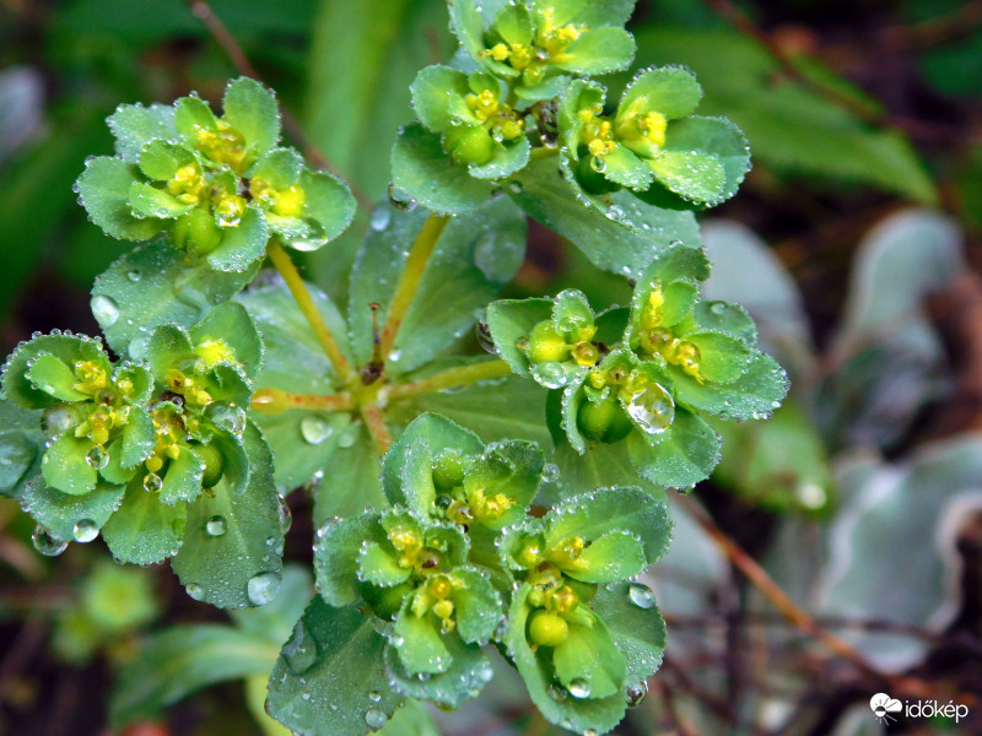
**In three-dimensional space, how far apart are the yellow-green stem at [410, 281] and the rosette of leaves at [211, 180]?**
0.017 meters.

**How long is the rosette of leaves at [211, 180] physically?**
0.018 meters.

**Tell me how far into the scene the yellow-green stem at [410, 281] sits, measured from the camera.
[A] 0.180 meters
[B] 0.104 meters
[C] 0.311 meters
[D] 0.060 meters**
B

